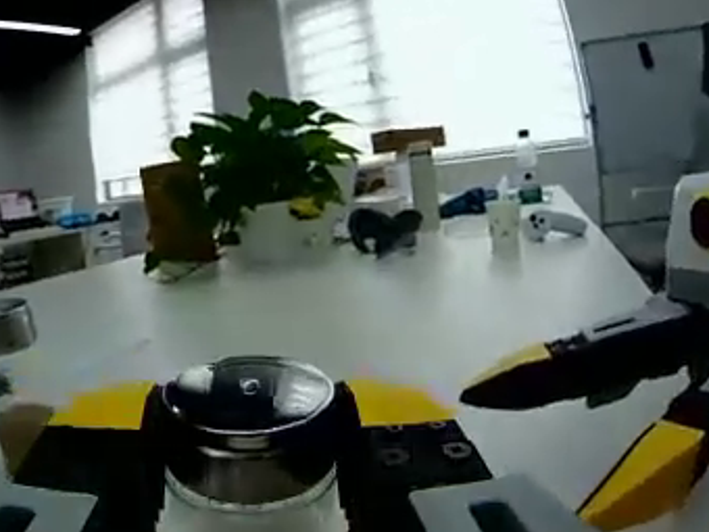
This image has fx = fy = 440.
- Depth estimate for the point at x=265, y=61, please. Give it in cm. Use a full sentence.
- The camera sees the point at x=265, y=61 at a depth of 258.8 cm.
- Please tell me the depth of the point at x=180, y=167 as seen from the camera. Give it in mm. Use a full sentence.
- The distance between the lens and the point at x=180, y=167 is 943 mm.
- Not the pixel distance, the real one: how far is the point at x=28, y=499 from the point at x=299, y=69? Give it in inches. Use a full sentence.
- In the real scene, the point at x=28, y=499 and the point at x=299, y=69 are separated by 110.4 in, point to point.
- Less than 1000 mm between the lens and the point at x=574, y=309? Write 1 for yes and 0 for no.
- 1
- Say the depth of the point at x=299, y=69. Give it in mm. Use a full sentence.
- The depth of the point at x=299, y=69 is 2537 mm.
